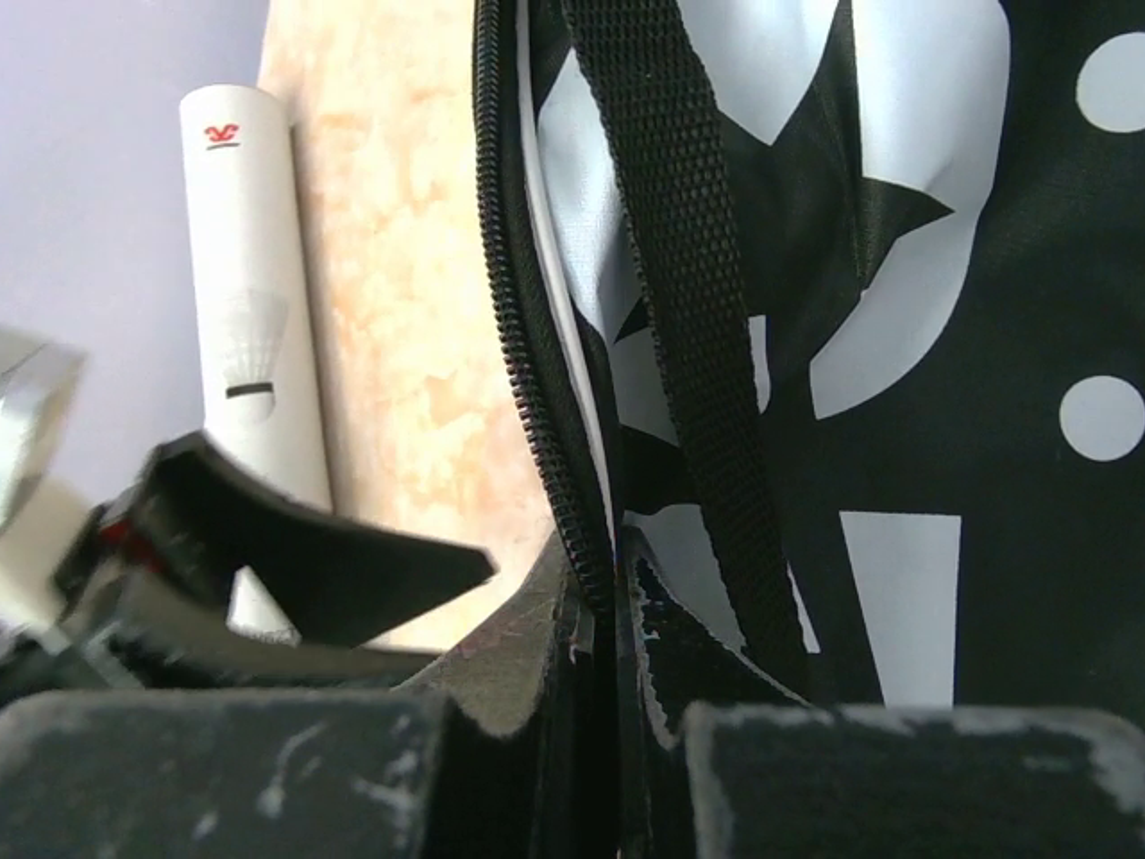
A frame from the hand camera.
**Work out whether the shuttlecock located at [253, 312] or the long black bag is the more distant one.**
shuttlecock

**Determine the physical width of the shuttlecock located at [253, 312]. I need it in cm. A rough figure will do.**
3

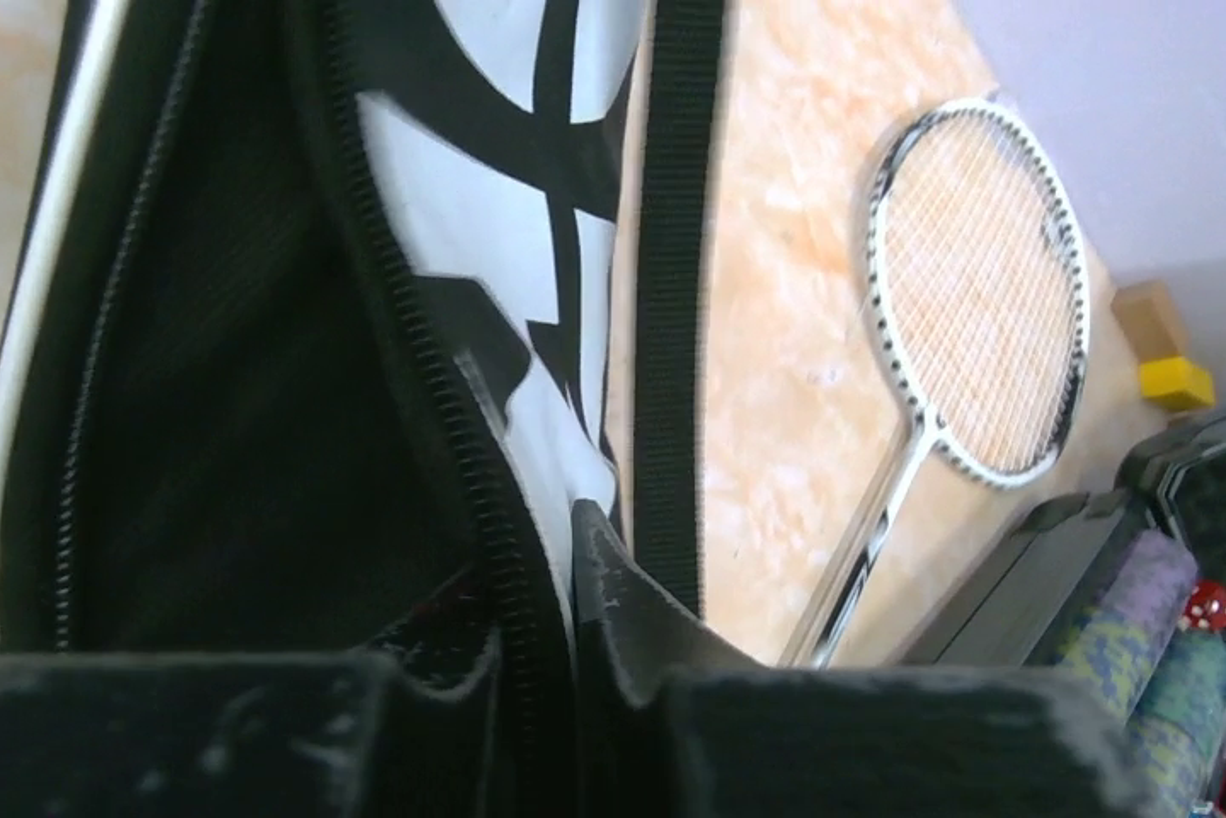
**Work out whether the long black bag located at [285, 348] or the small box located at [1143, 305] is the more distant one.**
small box

